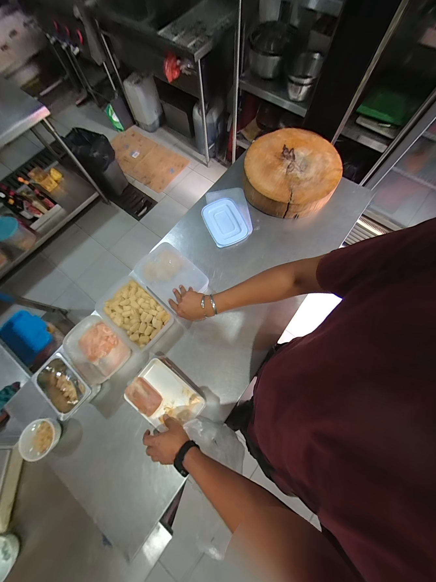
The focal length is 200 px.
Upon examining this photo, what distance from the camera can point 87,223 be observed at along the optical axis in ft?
5.991

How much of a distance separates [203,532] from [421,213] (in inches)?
75.83

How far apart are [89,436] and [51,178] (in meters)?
2.066

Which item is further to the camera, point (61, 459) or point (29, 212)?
point (29, 212)

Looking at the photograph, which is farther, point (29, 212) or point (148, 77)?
point (148, 77)

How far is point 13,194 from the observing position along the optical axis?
4.840 feet

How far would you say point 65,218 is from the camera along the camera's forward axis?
172.5 cm

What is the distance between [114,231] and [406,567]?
2.098m

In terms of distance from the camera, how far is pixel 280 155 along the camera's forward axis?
0.793 m

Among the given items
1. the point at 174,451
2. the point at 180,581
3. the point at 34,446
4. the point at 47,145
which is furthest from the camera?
the point at 47,145

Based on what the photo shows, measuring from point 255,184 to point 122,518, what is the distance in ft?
3.716

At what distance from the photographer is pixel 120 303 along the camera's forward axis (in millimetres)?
686

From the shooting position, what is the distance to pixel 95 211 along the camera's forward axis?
185.1 centimetres

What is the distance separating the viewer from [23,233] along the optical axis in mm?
1509

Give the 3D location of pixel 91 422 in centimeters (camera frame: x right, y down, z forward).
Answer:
(-39.4, 40.8, 60.9)

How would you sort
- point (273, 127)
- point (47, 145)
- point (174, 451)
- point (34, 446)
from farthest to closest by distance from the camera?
point (47, 145)
point (273, 127)
point (34, 446)
point (174, 451)

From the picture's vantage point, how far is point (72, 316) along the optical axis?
155.9 cm

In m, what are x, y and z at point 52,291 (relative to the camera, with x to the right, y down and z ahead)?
(-1.352, 0.007, 1.603)

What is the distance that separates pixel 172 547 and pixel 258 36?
300.8cm

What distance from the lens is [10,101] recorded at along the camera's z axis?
4.185 ft

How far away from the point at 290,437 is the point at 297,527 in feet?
0.535

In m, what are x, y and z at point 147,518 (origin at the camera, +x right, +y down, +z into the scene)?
(-0.195, 0.631, 0.545)

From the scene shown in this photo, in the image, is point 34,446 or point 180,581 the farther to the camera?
point 180,581
